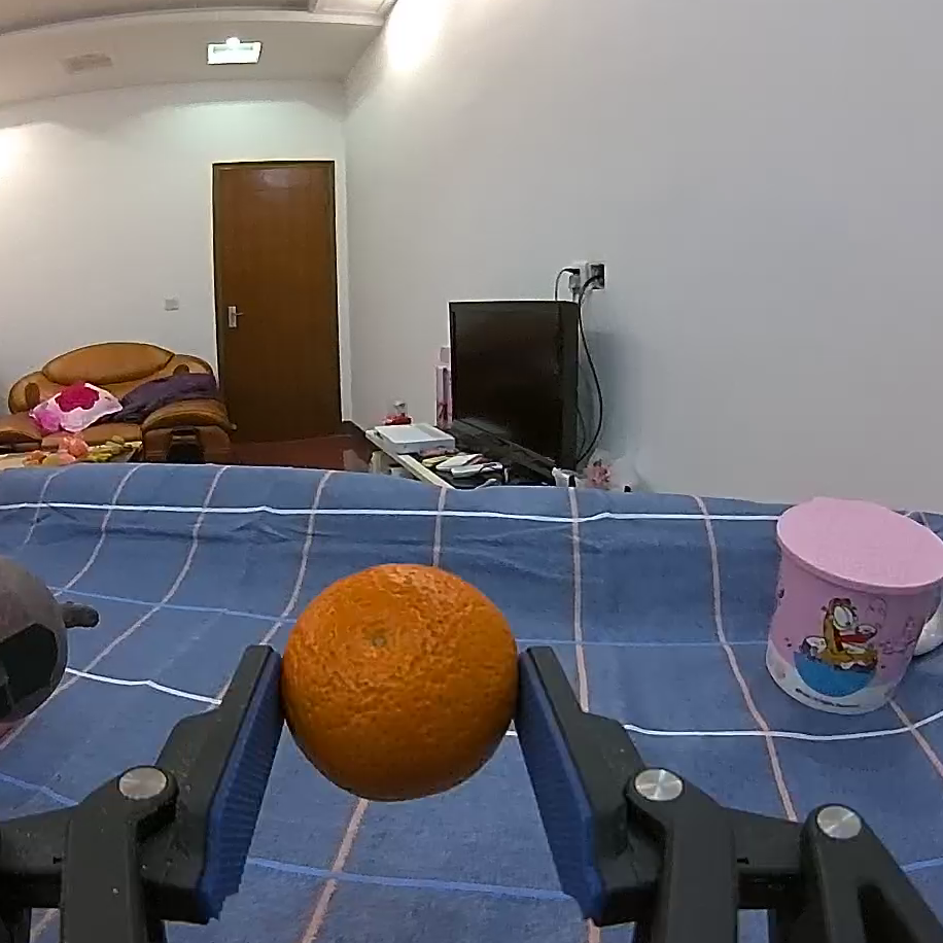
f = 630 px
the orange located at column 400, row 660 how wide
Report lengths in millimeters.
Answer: 42
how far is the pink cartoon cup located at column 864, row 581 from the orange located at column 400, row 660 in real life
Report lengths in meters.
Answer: 0.242
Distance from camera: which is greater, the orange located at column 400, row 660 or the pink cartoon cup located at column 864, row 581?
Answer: pink cartoon cup
